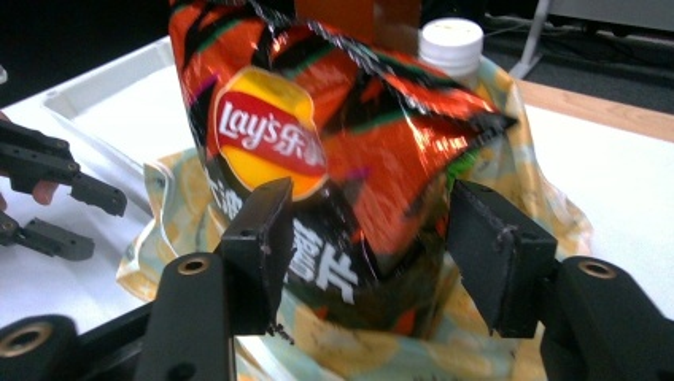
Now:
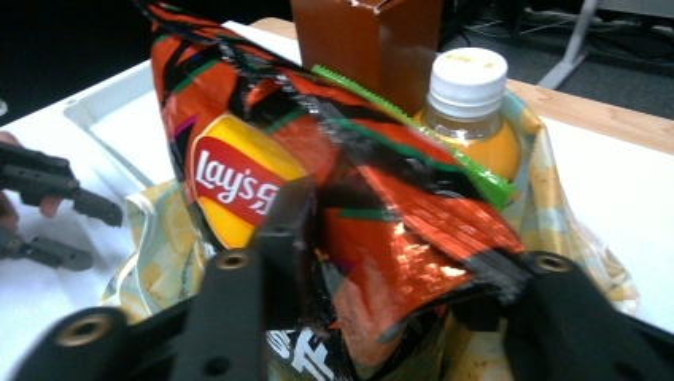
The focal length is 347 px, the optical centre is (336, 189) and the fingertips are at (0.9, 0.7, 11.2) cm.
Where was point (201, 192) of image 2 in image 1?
[224, 143]
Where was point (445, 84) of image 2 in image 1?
[433, 47]
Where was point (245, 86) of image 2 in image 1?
[270, 38]
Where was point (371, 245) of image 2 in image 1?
[387, 143]
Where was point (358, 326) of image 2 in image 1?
[378, 222]
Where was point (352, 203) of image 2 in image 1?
[367, 117]
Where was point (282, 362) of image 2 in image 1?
[306, 287]
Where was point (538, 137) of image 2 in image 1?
[510, 92]
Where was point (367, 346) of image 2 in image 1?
[390, 233]
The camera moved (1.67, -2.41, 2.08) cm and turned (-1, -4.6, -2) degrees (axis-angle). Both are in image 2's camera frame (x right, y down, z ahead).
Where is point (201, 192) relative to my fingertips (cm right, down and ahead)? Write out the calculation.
Same point in image 1: (224, 143)
Lens distortion: small
Without the rotation = (224, 143) rotated by (1, 4.6, 2) degrees = (256, 135)
Disparity in y = 135 − 192 = -57 px
Pixels from centre = 135 − 189 = -54 px
Depth = (focal length × move down − pixels from centre × move ahead) ÷ disparity = (347 × (-2.41) − (-54) × 2.08) ÷ (-57) = (-836.27 − (-112.32)) ÷ (-57) = -723.95 ÷ (-57) = 12.7 cm
Right of the camera = (x − centre x) × depth ÷ focal length = (201 − 336) × 12.7 ÷ 347 = -4.9 cm
Down from the camera = (y − centre y) × depth ÷ focal length = (192 − 189) × 12.7 ÷ 347 = 0.1 cm
Offset = (right, down, depth) − fingertips = (-4.9, 0.1, 12.7) − (0.9, 0.7, 11.2) = (-5.8, -0.6, 1.5) cm
Would the fingertips close on that exact spot? no
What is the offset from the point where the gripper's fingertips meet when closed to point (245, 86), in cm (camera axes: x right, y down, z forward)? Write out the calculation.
Same point in image 1: (270, 38)
Lens distortion: small
Without the rotation = (270, 38) rotated by (1, 4.6, 2) degrees = (303, 31)
Disparity in x = 303 − 245 = 58 px
Pixels from centre = 303 − 336 = -33 px
Depth = (focal length × move right − pixels from centre × move ahead) ÷ disparity = (347 × 1.67 − (-33) × 2.08) ÷ 58 = (579.49 − (-68.64)) ÷ 58 = 648.13 ÷ 58 = 11.2 cm
Right of the camera = (x − centre x) × depth ÷ focal length = (245 − 336) × 11.2 ÷ 347 = -2.9 cm
Down from the camera = (y − centre y) × depth ÷ focal length = (86 − 189) × 11.2 ÷ 347 = -3.3 cm
Offset = (right, down, depth) − fingertips = (-2.9, -3.3, 11.2) − (0.9, 0.7, 11.2) = (-3.8, -4.0, 0.0) cm
Would the fingertips close on that exact spot? no
